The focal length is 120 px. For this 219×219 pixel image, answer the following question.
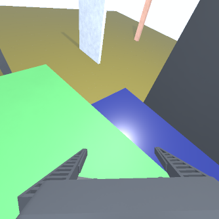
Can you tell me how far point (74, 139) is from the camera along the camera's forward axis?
0.26 metres

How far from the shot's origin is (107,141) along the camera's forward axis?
0.27 metres

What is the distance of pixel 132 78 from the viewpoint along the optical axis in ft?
6.23

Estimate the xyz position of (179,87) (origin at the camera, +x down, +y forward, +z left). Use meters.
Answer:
(-0.103, 0.531, -0.323)

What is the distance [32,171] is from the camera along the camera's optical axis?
0.22 metres

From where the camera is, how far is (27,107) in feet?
0.96

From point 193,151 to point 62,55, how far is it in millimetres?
2182

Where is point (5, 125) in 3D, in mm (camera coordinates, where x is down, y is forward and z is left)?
(32, 259, 211)

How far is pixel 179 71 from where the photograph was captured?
1.635ft

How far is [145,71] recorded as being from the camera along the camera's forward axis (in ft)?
6.94

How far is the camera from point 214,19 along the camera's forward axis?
355 mm

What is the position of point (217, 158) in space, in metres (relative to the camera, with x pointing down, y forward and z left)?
(0.228, 0.545, -0.503)

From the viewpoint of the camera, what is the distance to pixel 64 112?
302 millimetres
